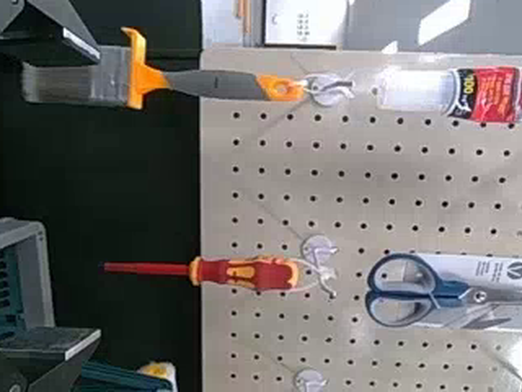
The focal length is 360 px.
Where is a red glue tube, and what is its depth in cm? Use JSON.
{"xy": [498, 93], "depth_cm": 26.9}
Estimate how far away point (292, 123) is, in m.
0.377
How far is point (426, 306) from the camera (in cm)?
31.9
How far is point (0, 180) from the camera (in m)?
0.421
